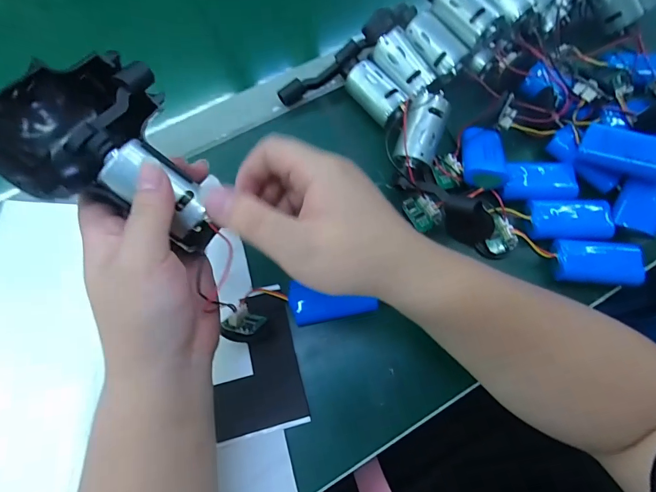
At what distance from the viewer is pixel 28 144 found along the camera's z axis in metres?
0.219

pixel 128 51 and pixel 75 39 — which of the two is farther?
pixel 128 51

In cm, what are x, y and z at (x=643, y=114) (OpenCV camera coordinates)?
(27.2, -11.3, 32.9)

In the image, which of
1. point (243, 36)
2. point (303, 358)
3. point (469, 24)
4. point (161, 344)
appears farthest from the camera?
point (243, 36)

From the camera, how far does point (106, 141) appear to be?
8.51 inches

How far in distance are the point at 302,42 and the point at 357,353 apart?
0.845m

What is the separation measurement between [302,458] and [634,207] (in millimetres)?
340

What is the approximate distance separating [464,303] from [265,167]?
0.154m

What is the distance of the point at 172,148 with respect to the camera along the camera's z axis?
335mm

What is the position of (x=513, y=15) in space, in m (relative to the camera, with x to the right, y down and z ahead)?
(0.161, -0.201, 0.332)

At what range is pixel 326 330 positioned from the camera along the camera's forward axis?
0.309 m

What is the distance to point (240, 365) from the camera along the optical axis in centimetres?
29.3

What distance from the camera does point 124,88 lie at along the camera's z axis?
0.784 feet

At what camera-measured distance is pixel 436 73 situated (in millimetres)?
355

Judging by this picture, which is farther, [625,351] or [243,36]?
[243,36]

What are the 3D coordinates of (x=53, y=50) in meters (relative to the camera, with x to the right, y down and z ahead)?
(-0.512, -0.365, 0.711)

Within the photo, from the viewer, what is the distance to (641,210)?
0.322 m

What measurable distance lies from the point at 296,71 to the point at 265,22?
2.048 feet

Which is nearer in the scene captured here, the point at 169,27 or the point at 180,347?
the point at 180,347

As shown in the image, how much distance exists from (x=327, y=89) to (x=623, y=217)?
0.952 feet

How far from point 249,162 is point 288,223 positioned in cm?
6.1

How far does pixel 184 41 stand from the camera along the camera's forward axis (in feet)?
2.862

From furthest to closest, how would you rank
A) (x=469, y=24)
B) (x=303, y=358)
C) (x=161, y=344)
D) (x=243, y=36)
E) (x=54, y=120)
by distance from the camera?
1. (x=243, y=36)
2. (x=469, y=24)
3. (x=303, y=358)
4. (x=54, y=120)
5. (x=161, y=344)
